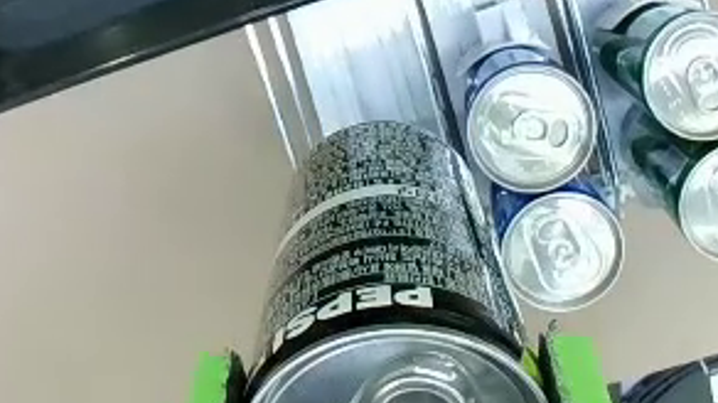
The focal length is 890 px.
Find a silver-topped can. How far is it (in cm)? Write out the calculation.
Position in the image: (527, 109)
Endpoints: (465, 119), (596, 119)
Size in pixels = 596 - 465 = 131 px
Physical size ≈ 5.2 cm
Distance from the camera = focal length * physical size / size in pixels = 890 * 5.2 / 131 = 35.3 cm
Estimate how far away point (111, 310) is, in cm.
54.7
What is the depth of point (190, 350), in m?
0.545
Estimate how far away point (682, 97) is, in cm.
33.4
